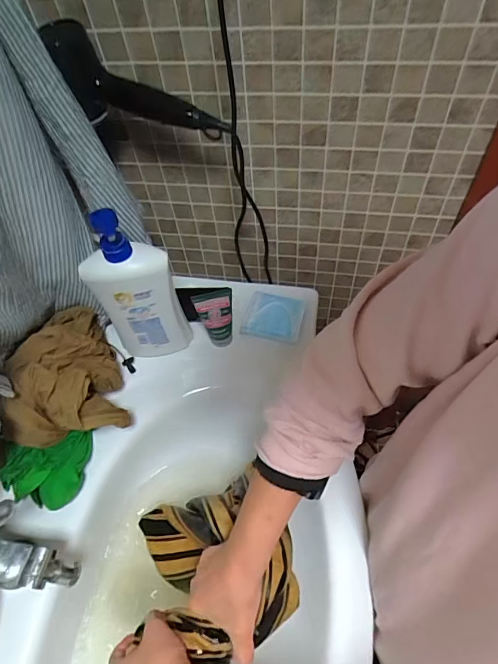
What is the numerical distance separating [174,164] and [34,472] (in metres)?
0.55

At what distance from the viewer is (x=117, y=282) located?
1.776 feet

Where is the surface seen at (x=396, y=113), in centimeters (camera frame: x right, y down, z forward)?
(21.5, -32.0, 61.3)

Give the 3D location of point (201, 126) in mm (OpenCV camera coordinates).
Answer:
(-66, -288, 585)

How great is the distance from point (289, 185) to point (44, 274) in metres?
0.43

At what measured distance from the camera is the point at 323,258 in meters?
0.88

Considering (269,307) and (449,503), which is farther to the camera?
(269,307)

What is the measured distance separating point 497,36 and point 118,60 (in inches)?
20.46

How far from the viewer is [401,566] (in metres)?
0.39

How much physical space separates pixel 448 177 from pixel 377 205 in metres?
0.12

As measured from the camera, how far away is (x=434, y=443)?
33.0 cm

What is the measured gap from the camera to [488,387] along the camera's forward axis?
0.27m

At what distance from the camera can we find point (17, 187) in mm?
485

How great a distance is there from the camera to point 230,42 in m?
0.57

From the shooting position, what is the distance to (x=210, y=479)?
2.352ft

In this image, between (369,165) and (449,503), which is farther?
(369,165)

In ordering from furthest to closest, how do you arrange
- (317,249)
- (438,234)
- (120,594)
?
(317,249), (438,234), (120,594)

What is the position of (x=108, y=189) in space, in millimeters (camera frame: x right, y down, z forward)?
(-184, -187, 550)

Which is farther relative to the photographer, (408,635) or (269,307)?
(269,307)

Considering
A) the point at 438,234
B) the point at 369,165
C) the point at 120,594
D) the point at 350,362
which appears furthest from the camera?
the point at 438,234

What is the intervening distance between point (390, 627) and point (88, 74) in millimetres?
754

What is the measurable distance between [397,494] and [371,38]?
21.93 inches

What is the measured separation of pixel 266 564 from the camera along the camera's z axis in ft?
1.36
